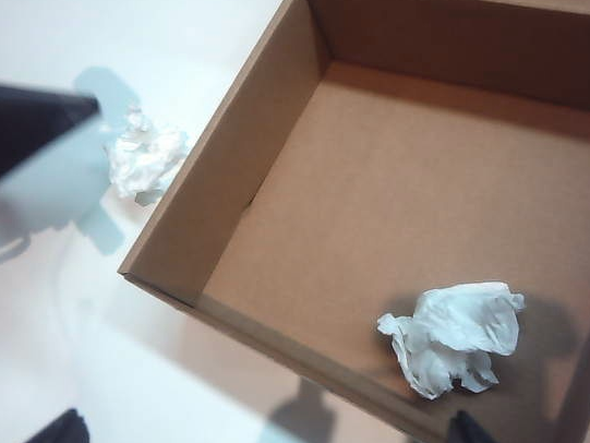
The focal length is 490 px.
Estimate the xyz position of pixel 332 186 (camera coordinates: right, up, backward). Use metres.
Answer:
(0.021, 0.020, -0.286)

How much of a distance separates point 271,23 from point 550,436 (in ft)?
0.787

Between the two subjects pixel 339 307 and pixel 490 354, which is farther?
pixel 339 307

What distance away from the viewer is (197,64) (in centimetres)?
37.3

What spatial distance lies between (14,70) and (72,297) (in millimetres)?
249

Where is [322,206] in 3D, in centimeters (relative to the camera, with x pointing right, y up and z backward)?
(1.6, 0.8, -28.3)

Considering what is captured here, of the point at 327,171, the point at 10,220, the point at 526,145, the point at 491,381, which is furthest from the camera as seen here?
the point at 10,220

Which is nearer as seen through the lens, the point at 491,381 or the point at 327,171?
the point at 491,381

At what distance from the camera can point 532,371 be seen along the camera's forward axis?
0.210 meters

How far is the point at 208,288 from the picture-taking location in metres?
0.287

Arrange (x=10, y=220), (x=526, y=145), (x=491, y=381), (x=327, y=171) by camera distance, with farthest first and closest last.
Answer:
(x=10, y=220) → (x=327, y=171) → (x=526, y=145) → (x=491, y=381)

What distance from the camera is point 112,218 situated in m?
0.342

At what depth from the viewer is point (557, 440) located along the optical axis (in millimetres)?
193

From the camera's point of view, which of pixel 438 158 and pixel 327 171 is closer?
pixel 438 158

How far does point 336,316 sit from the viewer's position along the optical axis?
253 millimetres

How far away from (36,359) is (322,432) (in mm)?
194

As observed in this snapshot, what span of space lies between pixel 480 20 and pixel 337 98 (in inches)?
3.87

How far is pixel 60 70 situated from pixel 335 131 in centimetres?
26.8

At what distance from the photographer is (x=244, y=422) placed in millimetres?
251

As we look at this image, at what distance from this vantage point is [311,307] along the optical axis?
0.852 ft

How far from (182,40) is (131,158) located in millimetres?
113

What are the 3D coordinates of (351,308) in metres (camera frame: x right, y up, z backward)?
(0.029, -0.044, -0.252)

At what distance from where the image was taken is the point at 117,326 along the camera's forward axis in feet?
0.999
